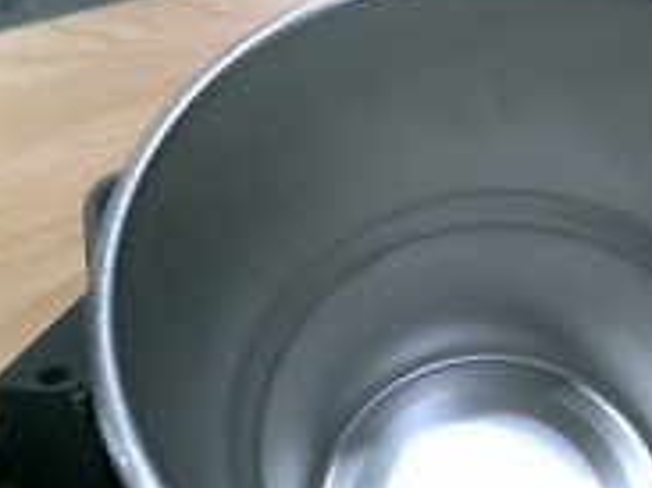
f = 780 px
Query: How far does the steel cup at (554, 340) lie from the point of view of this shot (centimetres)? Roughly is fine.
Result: 11
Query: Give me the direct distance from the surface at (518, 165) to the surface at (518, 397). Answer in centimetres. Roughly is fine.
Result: 4
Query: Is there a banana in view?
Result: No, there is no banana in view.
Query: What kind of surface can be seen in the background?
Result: A light wood-grain surface
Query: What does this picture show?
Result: It is a close view into a round, grey metal container with a shiny bottom, with black parts beside it and a light wood surface behind.
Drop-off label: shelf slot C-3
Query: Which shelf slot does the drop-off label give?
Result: Slot C-3
